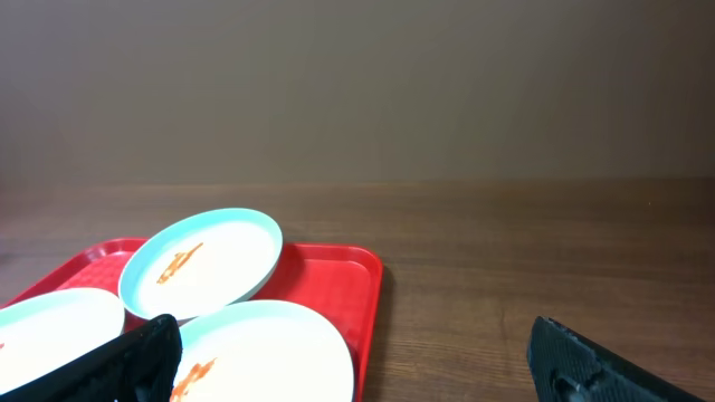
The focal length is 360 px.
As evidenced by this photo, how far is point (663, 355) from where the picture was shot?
28.5cm

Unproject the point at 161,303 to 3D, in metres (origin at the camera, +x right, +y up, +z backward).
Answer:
(-0.207, -0.111, -0.386)

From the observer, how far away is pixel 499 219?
487 millimetres

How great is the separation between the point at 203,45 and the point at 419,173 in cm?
40.0

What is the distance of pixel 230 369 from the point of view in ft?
1.004

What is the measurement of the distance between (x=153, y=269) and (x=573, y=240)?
503 mm

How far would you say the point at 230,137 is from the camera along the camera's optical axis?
0.633 m

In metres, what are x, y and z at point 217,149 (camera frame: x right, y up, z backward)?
(-0.245, 0.090, -0.647)

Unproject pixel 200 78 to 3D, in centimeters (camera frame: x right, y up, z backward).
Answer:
(-25.2, 19.8, -59.1)

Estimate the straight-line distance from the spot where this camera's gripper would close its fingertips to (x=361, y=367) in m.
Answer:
0.218

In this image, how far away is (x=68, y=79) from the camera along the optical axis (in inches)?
24.86

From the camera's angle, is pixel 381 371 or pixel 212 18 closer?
pixel 381 371

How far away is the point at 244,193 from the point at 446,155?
35.2 centimetres

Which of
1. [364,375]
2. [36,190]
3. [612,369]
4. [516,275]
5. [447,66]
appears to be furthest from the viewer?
[36,190]

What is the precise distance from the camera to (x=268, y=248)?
0.435 m

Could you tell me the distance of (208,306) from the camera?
0.375 meters

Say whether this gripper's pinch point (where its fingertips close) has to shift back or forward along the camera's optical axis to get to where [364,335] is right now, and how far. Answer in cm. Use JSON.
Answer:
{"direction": "forward", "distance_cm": 22.7}

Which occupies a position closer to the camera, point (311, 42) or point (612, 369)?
point (612, 369)

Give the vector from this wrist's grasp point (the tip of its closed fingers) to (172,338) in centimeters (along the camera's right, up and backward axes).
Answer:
(-4.6, 0.0, 0.4)

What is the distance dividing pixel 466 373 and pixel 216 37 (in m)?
0.561

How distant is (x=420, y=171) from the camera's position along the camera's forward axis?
0.604 meters

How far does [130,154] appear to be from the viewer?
2.250ft

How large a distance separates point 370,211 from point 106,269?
14.04 inches

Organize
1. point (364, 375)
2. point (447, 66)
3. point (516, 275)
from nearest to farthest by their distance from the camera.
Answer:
point (364, 375)
point (516, 275)
point (447, 66)

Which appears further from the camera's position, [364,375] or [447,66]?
[447,66]

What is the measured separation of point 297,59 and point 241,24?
0.097 metres

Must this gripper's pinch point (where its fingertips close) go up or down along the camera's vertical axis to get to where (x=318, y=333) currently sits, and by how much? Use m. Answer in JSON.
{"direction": "down", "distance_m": 0.082}
